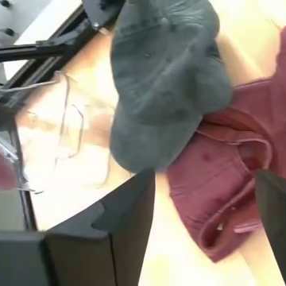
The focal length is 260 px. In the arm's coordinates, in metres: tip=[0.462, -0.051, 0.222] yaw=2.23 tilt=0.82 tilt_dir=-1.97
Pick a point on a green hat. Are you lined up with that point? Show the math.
Green hat: at (167, 79)
Spot straight below the gripper: (279, 216)
Offset right in the picture ≈ -0.077 m
Offset up in the picture ≈ 0.131 m
Picture right, in the arm's axes = (cos(yaw), sin(yaw)) = (cos(2.23), sin(2.23)) = (-0.612, 0.790)
Picture up, in the arm's axes = (-sin(yaw), cos(yaw)) = (-0.790, -0.612)
Move = offset right × picture right + offset up × picture up = -0.077 × (-0.612, 0.790) + 0.131 × (-0.790, -0.612) = (-0.056, -0.141) m
Goal = tip + move = (0.462, -0.051) + (-0.056, -0.141) = (0.406, -0.192) m
Distance to move = √((-0.056)² + (-0.141)²) = 0.152 m
Lined up (within 0.02 m)? 0.152 ≥ 0.02, so no
